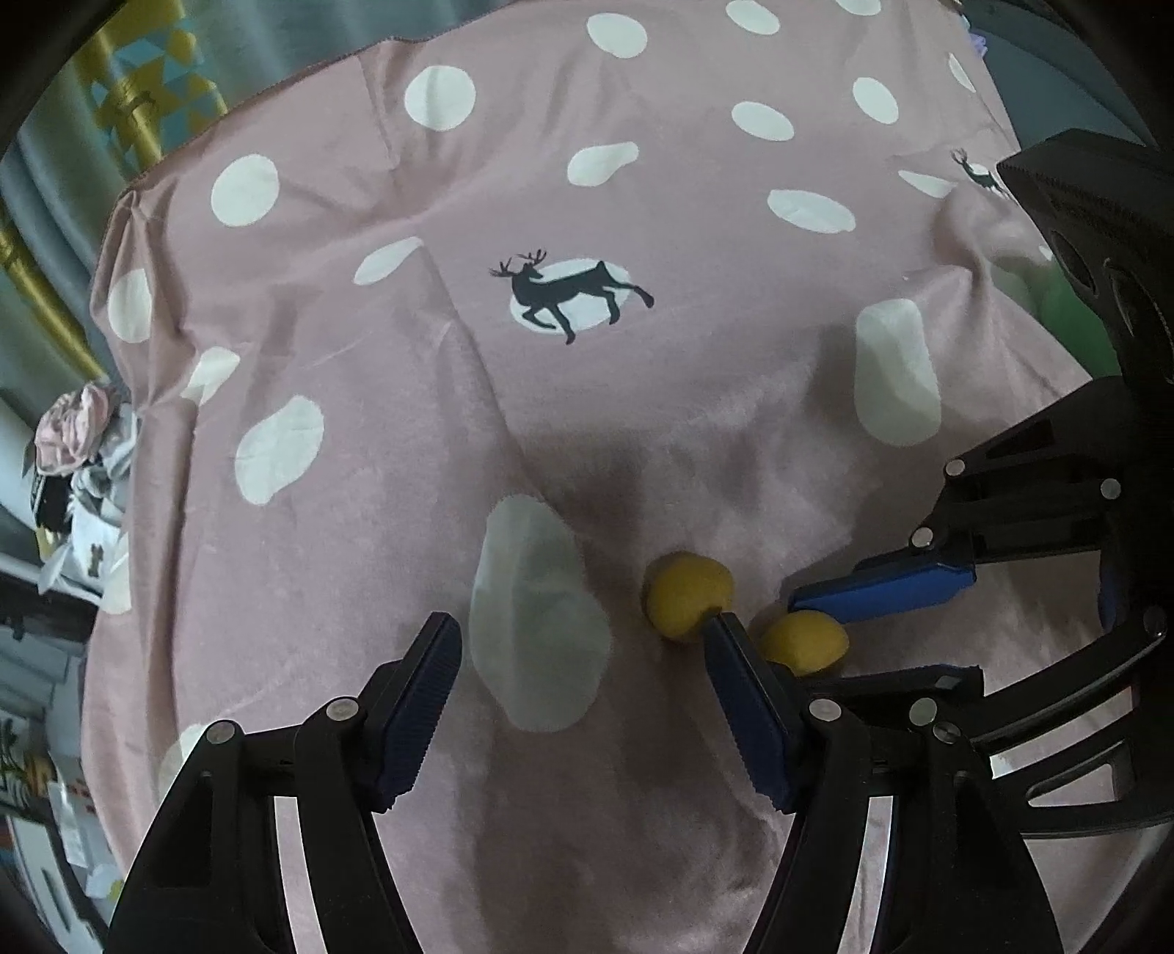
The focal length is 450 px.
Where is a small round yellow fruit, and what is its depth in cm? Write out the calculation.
Position in the image: (690, 588)
Endpoints: (651, 624), (722, 564)
Apparent size = √((722 − 651)² + (624 − 564)²) = 93 px
Actual size ≈ 2.7 cm
Depth = focal length × actual size / apparent size = 450 × 2.7 / 93 = 13.1 cm
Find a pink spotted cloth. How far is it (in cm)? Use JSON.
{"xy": [780, 190], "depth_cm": 26.4}
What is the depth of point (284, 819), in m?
0.118
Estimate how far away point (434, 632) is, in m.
0.104
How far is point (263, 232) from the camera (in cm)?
26.7
